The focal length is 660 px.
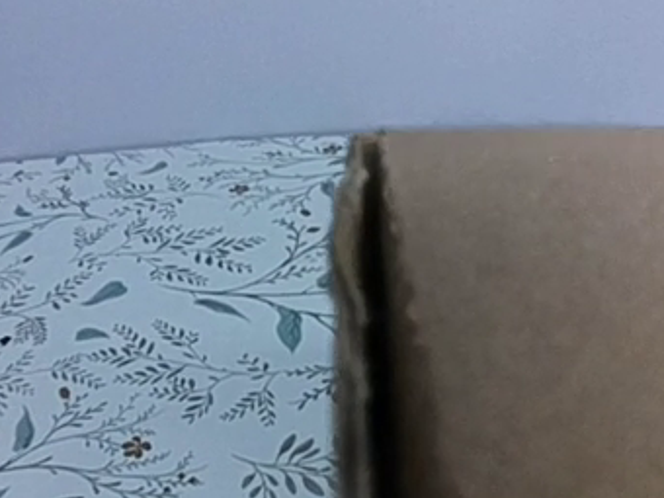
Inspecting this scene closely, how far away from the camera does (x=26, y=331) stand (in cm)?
39.7

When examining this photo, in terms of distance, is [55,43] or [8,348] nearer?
[8,348]

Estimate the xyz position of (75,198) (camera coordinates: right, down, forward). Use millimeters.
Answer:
(-215, -43, 531)

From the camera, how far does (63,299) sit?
1.382ft

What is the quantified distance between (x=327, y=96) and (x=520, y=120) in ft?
0.58

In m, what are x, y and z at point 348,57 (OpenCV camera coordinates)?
(0.013, -0.163, 0.551)

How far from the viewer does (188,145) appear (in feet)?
1.94

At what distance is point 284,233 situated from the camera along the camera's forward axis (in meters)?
0.47

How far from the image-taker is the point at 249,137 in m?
0.59

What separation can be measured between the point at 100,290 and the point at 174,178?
14.5 centimetres

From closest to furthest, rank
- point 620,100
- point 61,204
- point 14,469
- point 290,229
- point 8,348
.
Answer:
point 14,469 < point 8,348 < point 290,229 < point 61,204 < point 620,100

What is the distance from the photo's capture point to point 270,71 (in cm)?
55.9

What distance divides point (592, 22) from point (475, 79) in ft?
0.38

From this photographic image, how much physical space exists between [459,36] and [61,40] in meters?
0.35

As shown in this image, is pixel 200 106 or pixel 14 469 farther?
pixel 200 106

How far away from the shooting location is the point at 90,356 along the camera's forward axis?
1.230ft

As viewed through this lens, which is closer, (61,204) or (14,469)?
(14,469)

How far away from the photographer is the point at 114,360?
1.220 ft

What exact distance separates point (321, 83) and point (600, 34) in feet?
0.82

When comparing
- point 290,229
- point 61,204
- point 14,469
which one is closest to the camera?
point 14,469

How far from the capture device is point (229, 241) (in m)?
0.46

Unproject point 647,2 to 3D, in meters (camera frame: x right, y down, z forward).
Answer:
(0.272, -0.219, 0.512)

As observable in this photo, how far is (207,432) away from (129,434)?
0.04 m
